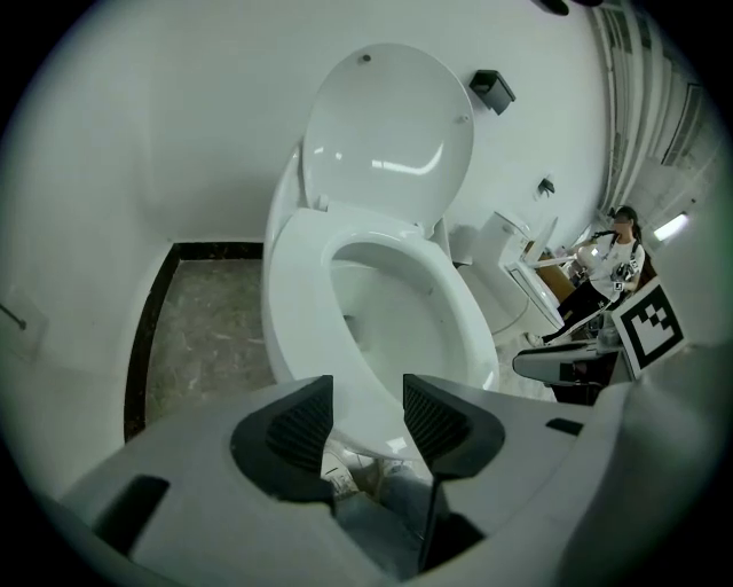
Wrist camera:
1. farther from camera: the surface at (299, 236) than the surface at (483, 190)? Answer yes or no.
no
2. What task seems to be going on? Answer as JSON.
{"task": "handling or cleaning a toilet"}
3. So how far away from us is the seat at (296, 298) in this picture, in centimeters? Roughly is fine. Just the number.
18
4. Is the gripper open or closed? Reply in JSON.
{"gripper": "open"}
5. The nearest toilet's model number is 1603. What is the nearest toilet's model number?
The nearest toilet's model number is 1603.
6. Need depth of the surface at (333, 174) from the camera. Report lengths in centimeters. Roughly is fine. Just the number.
29
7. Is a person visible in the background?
Yes, on the right.
